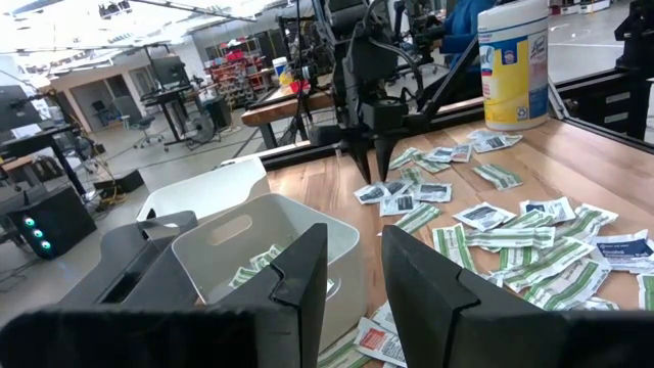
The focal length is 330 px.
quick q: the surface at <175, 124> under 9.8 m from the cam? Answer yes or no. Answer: Yes.
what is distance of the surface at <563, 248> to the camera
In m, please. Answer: Approx. 0.32 m.
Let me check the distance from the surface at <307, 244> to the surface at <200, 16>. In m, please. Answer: Approx. 5.50 m.
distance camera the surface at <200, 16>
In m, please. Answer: Approx. 4.66 m.
